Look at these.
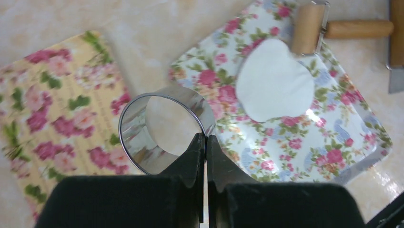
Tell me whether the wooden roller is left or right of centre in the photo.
right
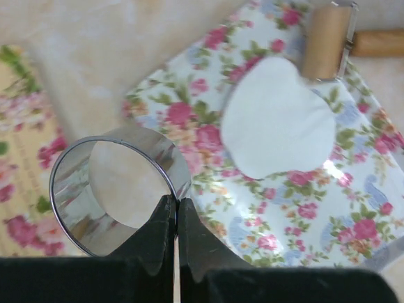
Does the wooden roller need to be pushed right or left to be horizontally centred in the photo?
left
